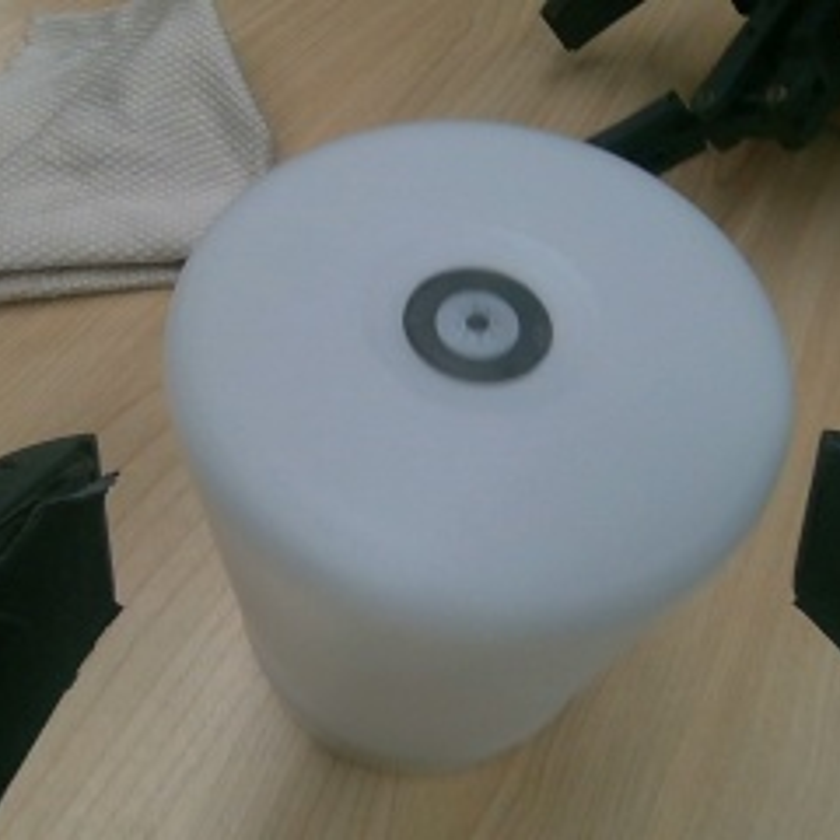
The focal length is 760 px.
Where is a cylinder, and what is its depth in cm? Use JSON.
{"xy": [477, 435], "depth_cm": 9.1}
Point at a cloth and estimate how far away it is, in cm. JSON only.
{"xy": [64, 159], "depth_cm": 26.0}
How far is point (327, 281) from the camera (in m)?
0.103
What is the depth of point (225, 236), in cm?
10.7
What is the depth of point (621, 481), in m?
0.090
